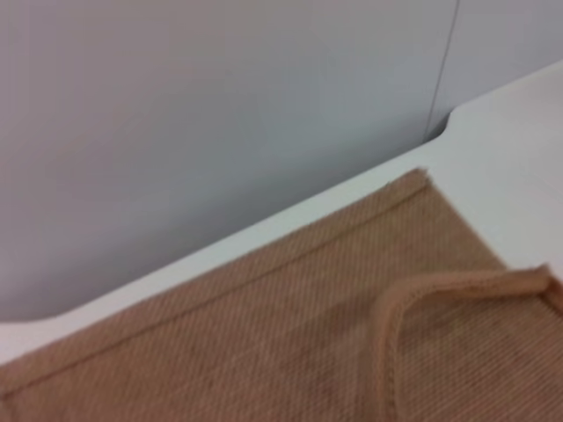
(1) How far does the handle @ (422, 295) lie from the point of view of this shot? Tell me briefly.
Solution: The handle @ (422, 295) appears at a camera distance of 26.5 cm.
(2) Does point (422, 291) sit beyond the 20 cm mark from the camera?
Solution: yes
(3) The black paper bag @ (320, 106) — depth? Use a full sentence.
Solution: I don't see the black paper bag anywhere in the frame.
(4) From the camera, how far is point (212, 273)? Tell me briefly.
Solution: By my estimate, point (212, 273) is 26.2 cm from the camera.
